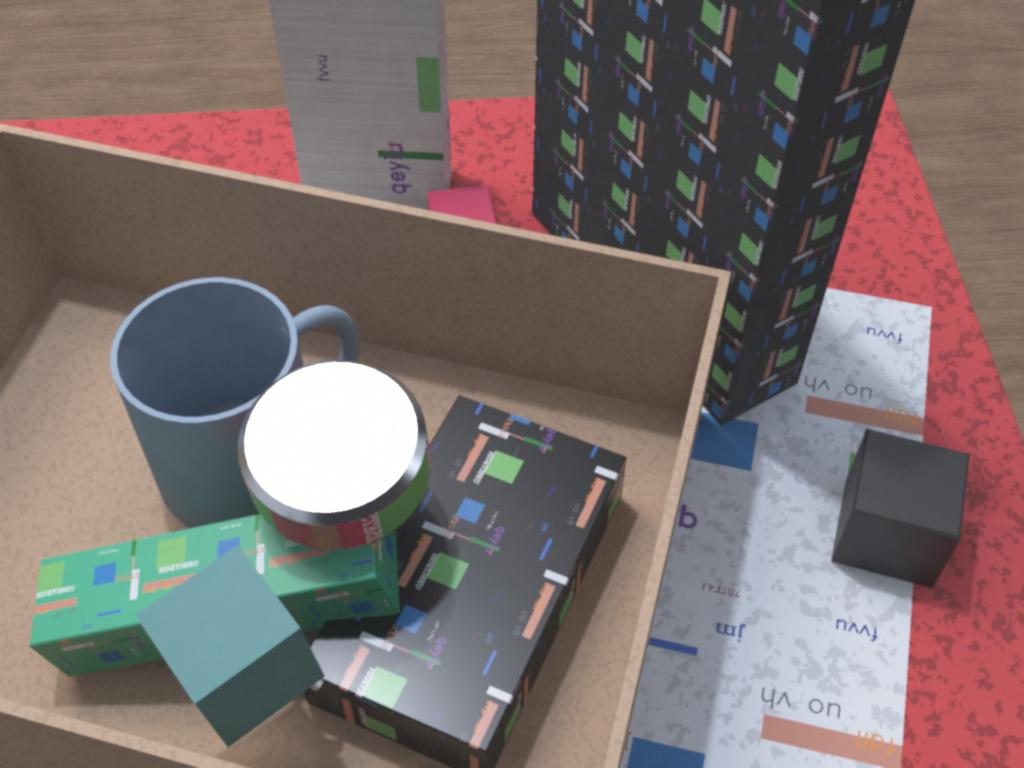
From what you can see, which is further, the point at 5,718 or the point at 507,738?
the point at 507,738

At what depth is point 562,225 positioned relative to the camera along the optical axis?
2.579 ft

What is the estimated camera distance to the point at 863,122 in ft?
1.878

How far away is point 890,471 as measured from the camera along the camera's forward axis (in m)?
0.640

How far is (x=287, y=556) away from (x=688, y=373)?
240 mm

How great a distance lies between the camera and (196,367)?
0.686 metres

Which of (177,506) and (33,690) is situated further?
(177,506)

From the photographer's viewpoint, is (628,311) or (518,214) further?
(518,214)

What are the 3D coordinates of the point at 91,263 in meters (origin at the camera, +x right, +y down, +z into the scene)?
(-0.251, -0.072, 0.763)

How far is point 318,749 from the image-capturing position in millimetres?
604

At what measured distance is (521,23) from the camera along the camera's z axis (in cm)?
201.1

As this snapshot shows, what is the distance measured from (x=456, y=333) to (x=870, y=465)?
236 millimetres

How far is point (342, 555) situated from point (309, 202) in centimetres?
19.4

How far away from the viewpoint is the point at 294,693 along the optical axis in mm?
545

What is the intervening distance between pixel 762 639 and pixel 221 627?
0.904 ft

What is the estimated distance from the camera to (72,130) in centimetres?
86.5

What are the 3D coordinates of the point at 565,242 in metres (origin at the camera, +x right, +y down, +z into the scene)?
(0.027, -0.071, 0.641)
